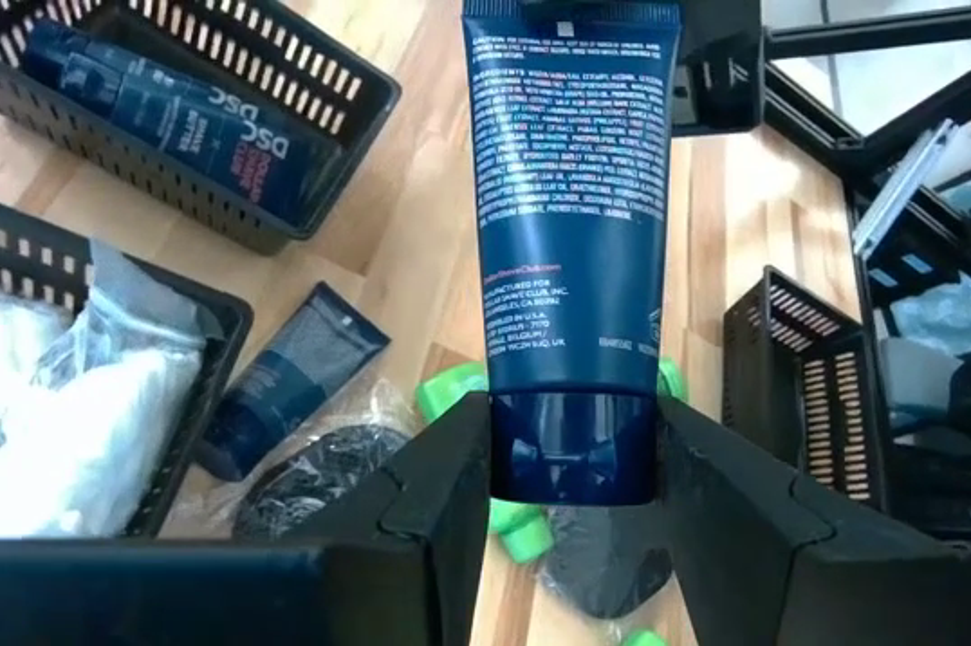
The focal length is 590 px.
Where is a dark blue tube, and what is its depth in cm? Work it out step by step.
Position in the image: (571, 69)
Edges: (480, 251), (662, 254)
Apparent size = sqrt((662 - 480)**2 + (254 - 251)**2) = 182 px
Physical size ~ 3.2 cm
Distance from the camera = focal length * physical size / apparent size = 590 * 3.2 / 182 = 10.4 cm
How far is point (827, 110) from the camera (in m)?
0.655
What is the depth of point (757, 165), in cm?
57.1
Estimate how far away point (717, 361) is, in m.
0.429
